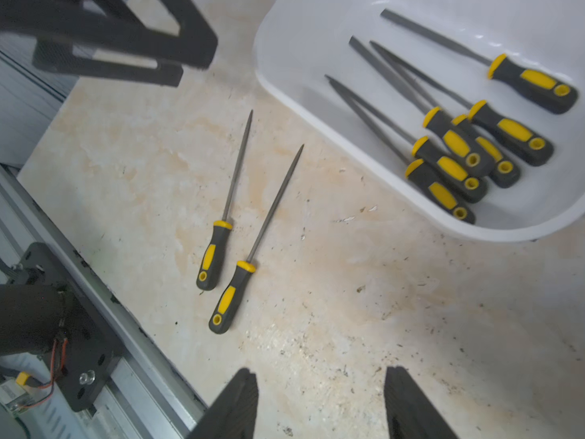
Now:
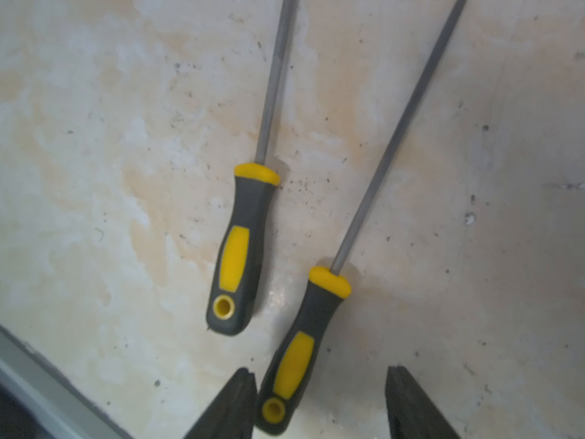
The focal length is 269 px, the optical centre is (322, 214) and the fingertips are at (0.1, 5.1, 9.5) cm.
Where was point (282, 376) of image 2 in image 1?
[221, 304]
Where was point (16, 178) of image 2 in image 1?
[136, 234]
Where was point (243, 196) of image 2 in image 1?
[215, 233]
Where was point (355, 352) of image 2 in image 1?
[258, 301]
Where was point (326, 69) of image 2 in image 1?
[251, 183]
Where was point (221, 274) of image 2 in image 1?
[203, 263]
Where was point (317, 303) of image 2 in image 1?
[240, 274]
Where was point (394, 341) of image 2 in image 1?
[274, 294]
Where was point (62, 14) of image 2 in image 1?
[163, 171]
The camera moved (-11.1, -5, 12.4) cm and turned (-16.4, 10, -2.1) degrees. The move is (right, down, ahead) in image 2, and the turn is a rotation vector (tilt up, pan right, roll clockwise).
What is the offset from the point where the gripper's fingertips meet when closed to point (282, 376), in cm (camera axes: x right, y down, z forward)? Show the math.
Match in image 1: (221, 304)
Lens distortion: small
Without the rotation = (221, 304) rotated by (16.4, -10, 2.1) degrees = (168, 223)
Shift in y = 223 - 376 = -153 px
Pixels from centre = 223 - 214 = 9 px
Depth = (focal length * move down - pixels from centre * move ahead) / shift = (269 * (-5) - 9 * 12.4) / (-153) = (-1345 - 111.6) / (-153) = -1456.6 / (-153) = 9.5 cm
Right of the camera ~ -1.4 cm
Down from the camera ~ 5.3 cm
From the fingertips = (right, down, depth) - fingertips = (-1.4, 5.3, 9.5) - (0.1, 5.1, 9.5) = (-1.5, 0.2, 0.0) cm
Between the fingers? yes
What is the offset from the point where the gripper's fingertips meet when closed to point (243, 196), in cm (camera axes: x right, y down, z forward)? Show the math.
Match in image 1: (215, 233)
Lens distortion: small
Without the rotation = (215, 233) rotated by (16.4, -10, 2.1) degrees = (153, 148)
Shift in x = 153 - 243 = -90 px
Pixels from centre = 153 - 322 = -169 px
Depth = (focal length * move right - pixels from centre * move ahead) / shift = (269 * (-11.1) - (-169) * 12.4) / (-90) = (-2985.9 - (-2095.6)) / (-90) = -890.3 / (-90) = 9.9 cm
Right of the camera = (x - centre x) * depth / focal length = (243 - 322) * 9.9 / 269 = -2.9 cm
Down from the camera = (y - centre y) * depth / focal length = (196 - 214) * 9.9 / 269 = -0.7 cm
From the fingertips = (right, down, depth) - fingertips = (-2.9, -0.7, 9.9) - (0.1, 5.1, 9.5) = (-3.0, -5.8, 0.4) cm
Between the fingers? no
